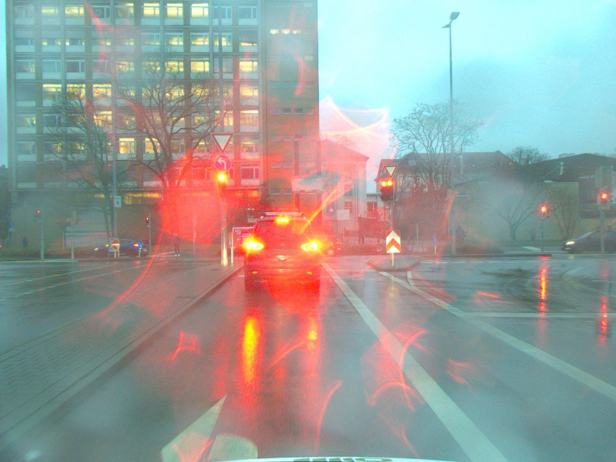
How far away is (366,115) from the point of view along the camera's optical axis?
25.1 meters

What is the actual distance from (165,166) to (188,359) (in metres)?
15.6

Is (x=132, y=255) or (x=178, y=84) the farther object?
(x=132, y=255)

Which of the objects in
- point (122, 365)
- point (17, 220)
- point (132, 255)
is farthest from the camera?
point (17, 220)

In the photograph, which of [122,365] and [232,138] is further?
[232,138]

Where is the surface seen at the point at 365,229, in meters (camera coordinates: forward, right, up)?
(22.35, 2.06, 0.04)

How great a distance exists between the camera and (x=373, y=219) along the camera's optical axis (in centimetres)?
2228

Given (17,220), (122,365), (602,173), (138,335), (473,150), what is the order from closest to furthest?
(122,365) < (138,335) < (602,173) < (473,150) < (17,220)

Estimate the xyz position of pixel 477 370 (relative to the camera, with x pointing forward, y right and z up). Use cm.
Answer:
(2118, 578, -453)

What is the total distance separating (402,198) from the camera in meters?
22.2

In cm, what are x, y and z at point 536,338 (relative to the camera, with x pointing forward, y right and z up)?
(868, 320, -144)

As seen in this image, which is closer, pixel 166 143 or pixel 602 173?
pixel 602 173

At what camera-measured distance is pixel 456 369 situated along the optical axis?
70.3 feet

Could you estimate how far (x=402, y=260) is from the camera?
2213 centimetres

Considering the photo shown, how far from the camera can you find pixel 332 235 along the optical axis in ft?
73.6

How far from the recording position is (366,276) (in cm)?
2222

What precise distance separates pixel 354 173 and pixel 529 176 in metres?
35.7

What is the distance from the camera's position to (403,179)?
22.1m

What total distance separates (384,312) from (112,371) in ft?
54.3

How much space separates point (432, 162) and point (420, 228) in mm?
2269

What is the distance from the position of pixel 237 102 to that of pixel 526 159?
36.9 metres

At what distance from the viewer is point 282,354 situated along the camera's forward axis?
1418 cm

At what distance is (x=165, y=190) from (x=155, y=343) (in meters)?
14.7
